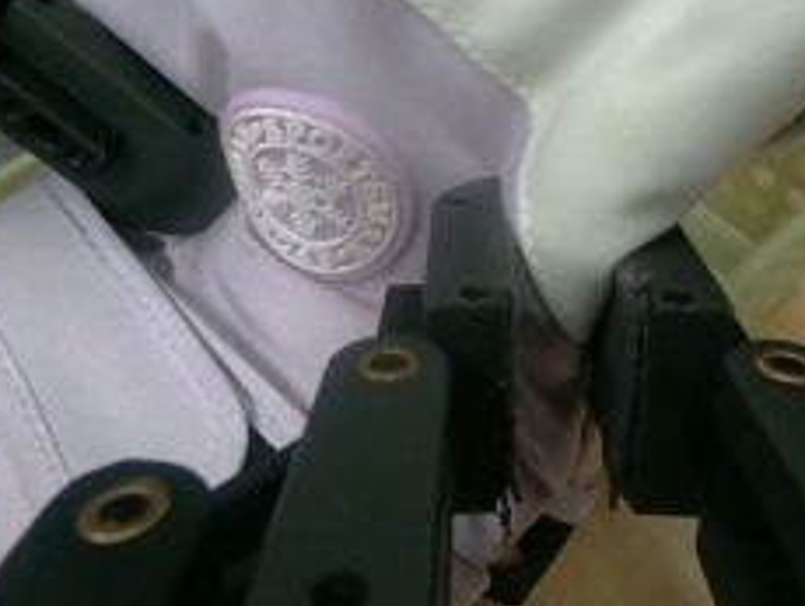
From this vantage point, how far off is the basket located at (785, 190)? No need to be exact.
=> 271 mm.
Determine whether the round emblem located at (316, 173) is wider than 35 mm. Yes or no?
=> No.
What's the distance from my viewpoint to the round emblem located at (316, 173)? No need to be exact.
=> 94 mm.
